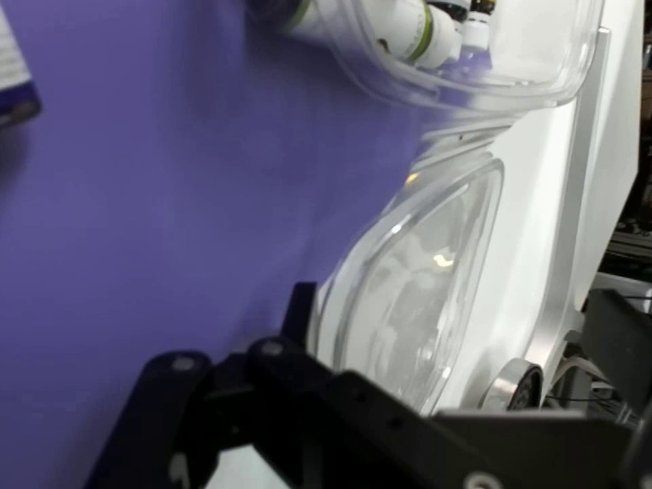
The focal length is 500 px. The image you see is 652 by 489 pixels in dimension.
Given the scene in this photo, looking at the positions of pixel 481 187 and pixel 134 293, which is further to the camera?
pixel 481 187

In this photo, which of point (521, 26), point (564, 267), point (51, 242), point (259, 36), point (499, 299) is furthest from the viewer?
point (564, 267)

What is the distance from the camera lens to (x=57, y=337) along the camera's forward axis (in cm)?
13.2

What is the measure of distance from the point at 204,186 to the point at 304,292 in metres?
0.04

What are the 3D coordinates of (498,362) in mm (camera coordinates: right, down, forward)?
(142, 97, 401)

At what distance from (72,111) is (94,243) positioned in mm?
33

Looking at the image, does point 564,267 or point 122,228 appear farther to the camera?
point 564,267

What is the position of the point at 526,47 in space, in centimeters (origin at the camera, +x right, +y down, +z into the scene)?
(12.4, -12.1, 29.9)

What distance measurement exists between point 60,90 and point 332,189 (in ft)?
0.34

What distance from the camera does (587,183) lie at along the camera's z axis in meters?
0.45

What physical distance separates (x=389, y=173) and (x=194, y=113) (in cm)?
10.4

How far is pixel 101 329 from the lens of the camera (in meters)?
0.14

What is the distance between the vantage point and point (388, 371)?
0.26 meters

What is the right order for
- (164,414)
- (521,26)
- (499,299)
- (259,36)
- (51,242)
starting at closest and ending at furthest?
(164,414)
(51,242)
(259,36)
(521,26)
(499,299)

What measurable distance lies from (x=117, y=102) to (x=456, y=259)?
0.691ft

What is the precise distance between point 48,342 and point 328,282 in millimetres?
107

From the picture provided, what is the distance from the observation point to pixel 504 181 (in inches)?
13.19

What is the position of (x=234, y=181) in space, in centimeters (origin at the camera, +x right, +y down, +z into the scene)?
(-2.9, -2.0, 16.3)

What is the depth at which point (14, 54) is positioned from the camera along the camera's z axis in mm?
94

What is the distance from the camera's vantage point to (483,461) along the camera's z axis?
72mm

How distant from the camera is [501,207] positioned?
1.107ft

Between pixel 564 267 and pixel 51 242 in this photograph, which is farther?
pixel 564 267

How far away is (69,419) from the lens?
0.14 metres
